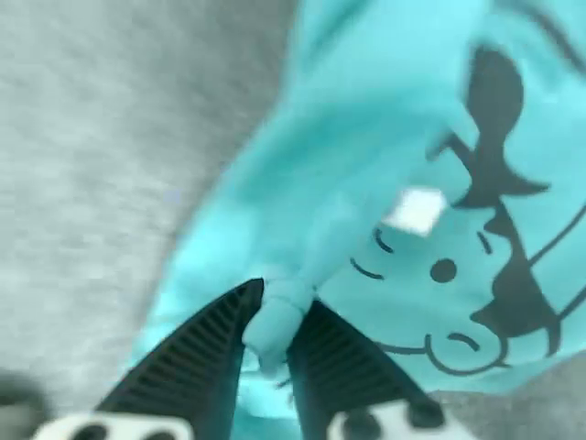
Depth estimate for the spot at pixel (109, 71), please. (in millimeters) 174 millimeters
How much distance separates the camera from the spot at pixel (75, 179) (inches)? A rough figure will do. 7 inches
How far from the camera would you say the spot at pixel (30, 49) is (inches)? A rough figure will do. 7 inches
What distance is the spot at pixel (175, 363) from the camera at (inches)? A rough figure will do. 4 inches
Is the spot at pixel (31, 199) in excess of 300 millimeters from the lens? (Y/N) N
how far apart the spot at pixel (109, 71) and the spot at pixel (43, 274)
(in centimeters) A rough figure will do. 11 centimeters
